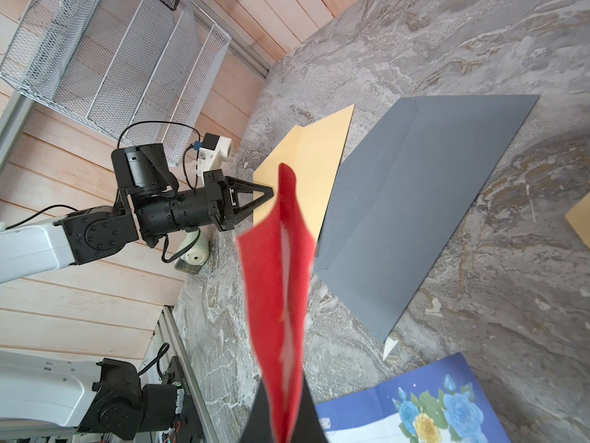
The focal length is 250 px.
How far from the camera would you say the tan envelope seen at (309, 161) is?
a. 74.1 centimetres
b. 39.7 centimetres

b. 39.7 centimetres

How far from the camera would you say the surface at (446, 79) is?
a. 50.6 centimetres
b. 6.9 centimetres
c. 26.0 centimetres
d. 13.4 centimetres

c. 26.0 centimetres

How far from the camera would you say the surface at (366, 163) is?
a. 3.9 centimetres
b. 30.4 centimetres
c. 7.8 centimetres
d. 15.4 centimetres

b. 30.4 centimetres

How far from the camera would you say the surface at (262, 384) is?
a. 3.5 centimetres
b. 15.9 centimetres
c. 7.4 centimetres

c. 7.4 centimetres

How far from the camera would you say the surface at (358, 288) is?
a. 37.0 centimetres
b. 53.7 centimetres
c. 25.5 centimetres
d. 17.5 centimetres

c. 25.5 centimetres

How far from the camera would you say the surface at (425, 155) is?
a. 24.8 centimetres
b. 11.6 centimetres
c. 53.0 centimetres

a. 24.8 centimetres

